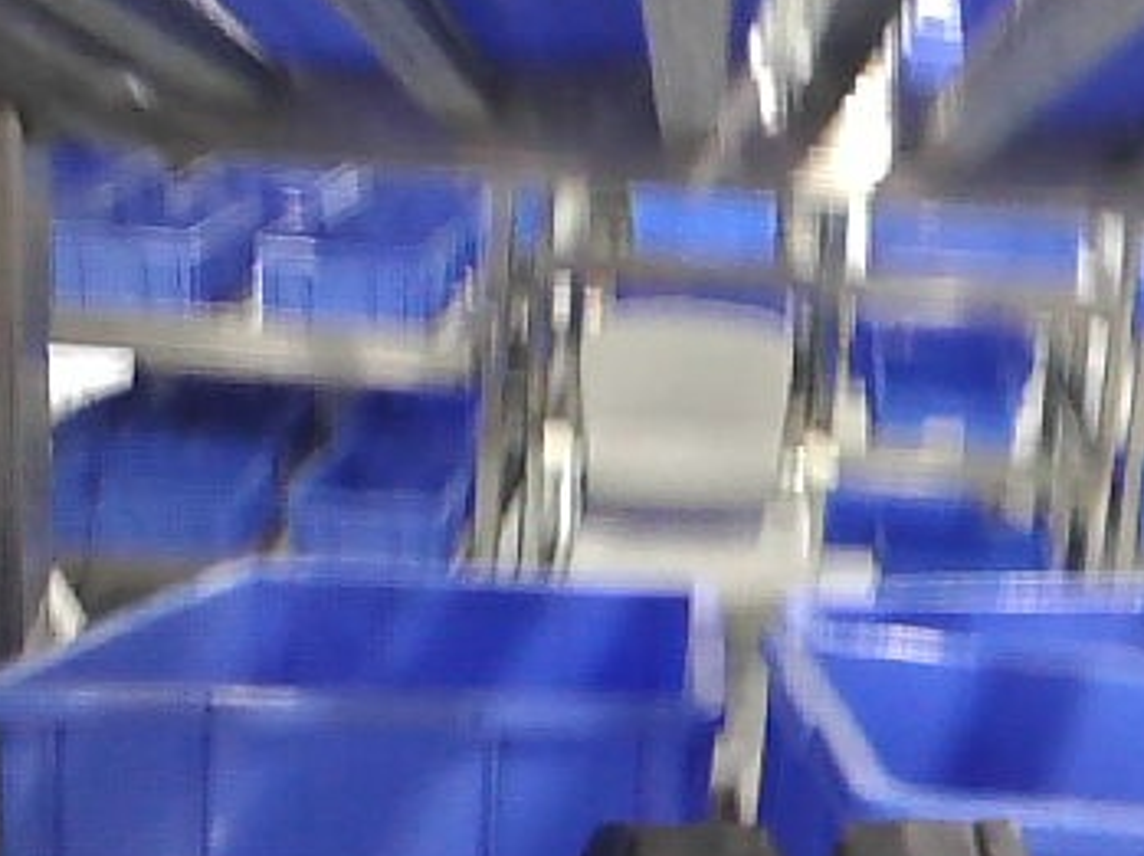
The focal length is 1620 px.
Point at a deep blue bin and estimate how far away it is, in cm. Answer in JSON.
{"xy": [306, 792], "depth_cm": 76.4}
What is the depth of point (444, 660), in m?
1.13
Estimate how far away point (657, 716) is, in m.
0.78
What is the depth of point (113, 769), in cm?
76.1
